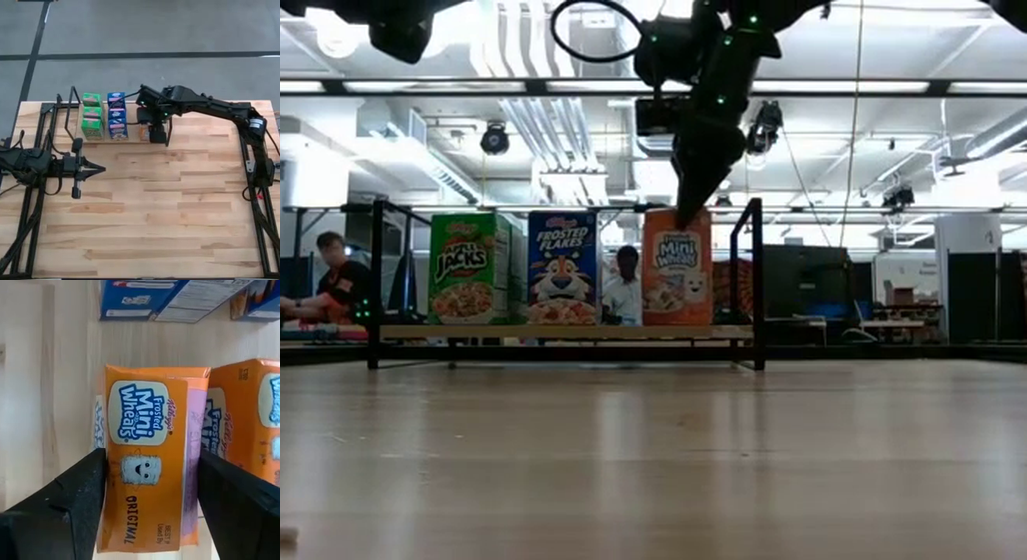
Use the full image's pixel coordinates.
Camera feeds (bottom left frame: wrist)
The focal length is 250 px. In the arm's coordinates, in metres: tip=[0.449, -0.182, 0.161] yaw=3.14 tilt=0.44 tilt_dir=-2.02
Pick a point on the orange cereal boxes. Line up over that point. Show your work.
Orange cereal boxes: at (152, 455)
Spot straight below the gripper: (156, 460)
Offset right in the picture ≈ -0.006 m
Offset up in the picture ≈ 0.005 m
Picture right, in the arm's axes = (cos(yaw), sin(yaw)) = (cos(3.14), sin(3.14)) = (-1.000, 0.002)
Picture up, in the arm's axes = (-sin(yaw), cos(yaw)) = (-0.002, -1.000)
Move = offset right × picture right + offset up × picture up = -0.006 × (-1.000, 0.002) + 0.005 × (-0.002, -1.000) = (0.006, -0.005) m
New position = tip + move = (0.449, -0.182) + (0.006, -0.005) = (0.455, -0.187) m
Length of the move = √(0.006² + (-0.005)²) = 0.008 m
Already lined up (within 0.02 m)? 0.008 < 0.02, so yes
